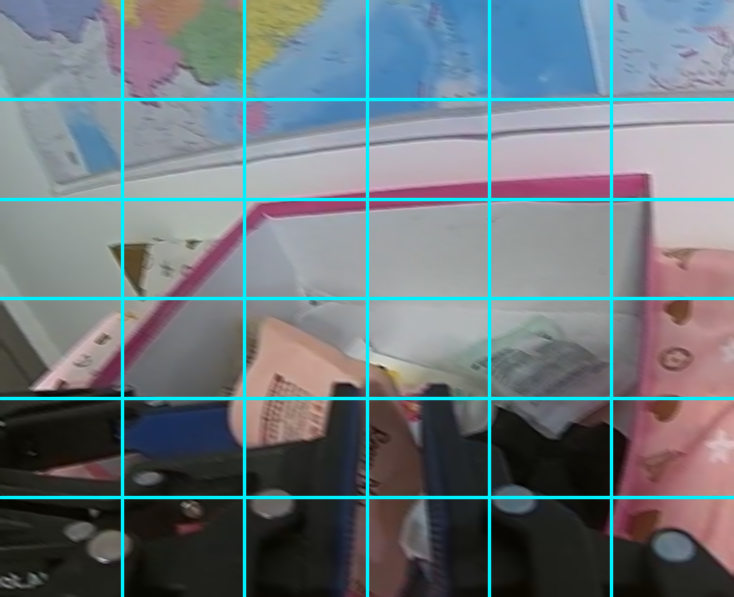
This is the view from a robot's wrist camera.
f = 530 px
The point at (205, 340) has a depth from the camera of 37.0 cm.
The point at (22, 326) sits 132.6 cm from the camera.
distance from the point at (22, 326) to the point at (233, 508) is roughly 159.7 cm
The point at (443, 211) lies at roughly 33.1 cm from the camera.
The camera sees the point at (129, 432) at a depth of 16.5 cm.
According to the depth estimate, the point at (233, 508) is 7.8 cm from the camera.
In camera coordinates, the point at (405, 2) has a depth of 28.7 cm.
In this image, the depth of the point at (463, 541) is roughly 7.4 cm.
